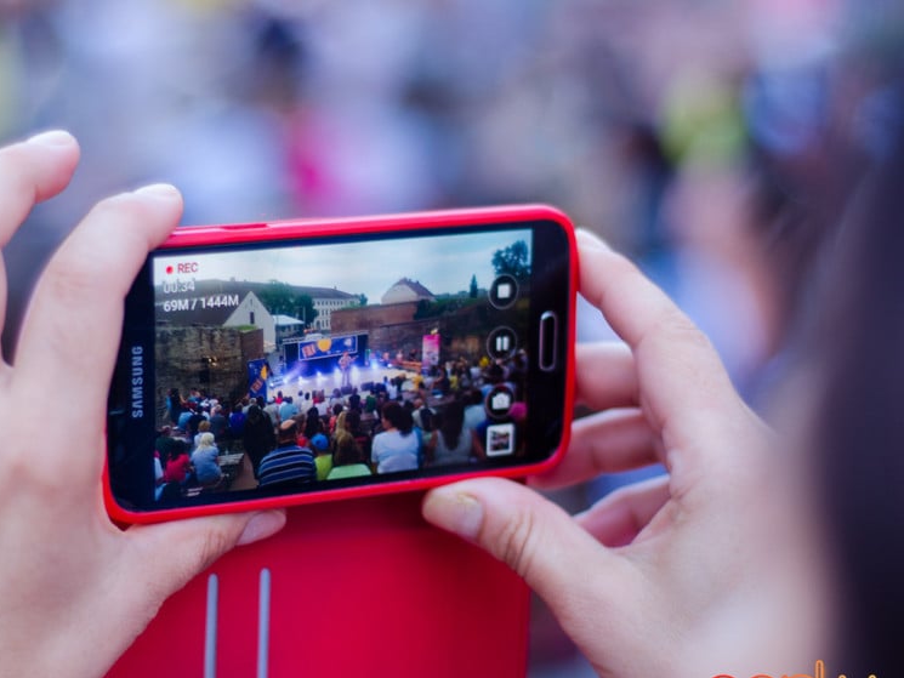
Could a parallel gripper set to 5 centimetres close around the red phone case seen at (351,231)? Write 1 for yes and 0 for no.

0

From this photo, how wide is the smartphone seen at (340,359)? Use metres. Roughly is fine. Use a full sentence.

To grasp the smartphone seen at (340,359), the gripper must open about 0.08 metres.

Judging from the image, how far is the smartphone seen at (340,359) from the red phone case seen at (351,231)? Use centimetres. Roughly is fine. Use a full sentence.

The actual distance between the smartphone seen at (340,359) and the red phone case seen at (351,231) is close to 4 centimetres.

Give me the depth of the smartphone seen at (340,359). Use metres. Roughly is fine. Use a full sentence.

The camera sees the smartphone seen at (340,359) at a depth of 0.38 metres.

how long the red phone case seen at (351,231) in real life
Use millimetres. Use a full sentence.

The estimate for the length of the red phone case seen at (351,231) is 160 millimetres.

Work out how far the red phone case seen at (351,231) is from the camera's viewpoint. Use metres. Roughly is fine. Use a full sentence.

The camera sees the red phone case seen at (351,231) at a depth of 0.37 metres.

